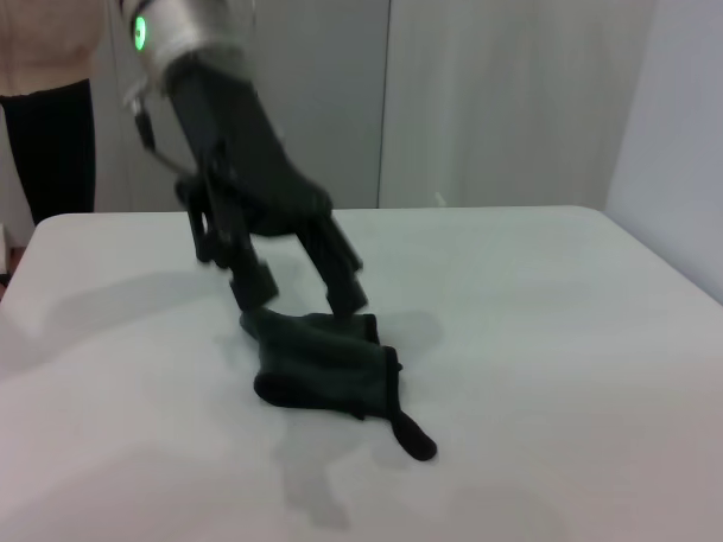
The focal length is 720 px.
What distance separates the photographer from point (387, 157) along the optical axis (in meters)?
1.964

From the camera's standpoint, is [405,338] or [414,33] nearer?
[405,338]

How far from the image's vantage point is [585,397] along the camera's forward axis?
49.0cm

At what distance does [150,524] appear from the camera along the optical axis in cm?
36.6

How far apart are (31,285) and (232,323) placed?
0.167 m

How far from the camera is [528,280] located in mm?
639

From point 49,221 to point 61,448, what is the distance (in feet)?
1.076

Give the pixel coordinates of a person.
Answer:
[43, 102]

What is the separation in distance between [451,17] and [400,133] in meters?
0.400

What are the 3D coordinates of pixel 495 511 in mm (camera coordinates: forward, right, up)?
(390, 72, -130)

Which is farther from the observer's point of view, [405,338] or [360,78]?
[360,78]

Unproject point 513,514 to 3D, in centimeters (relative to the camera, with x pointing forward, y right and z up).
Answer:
(39.0, 8.2, -13.2)

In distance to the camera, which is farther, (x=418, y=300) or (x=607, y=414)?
(x=418, y=300)

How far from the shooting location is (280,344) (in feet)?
1.596

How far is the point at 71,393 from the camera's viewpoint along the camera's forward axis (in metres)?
0.457

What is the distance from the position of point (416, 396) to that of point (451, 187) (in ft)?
3.677

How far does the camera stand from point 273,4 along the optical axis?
1729mm

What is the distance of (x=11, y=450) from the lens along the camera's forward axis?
0.408 meters
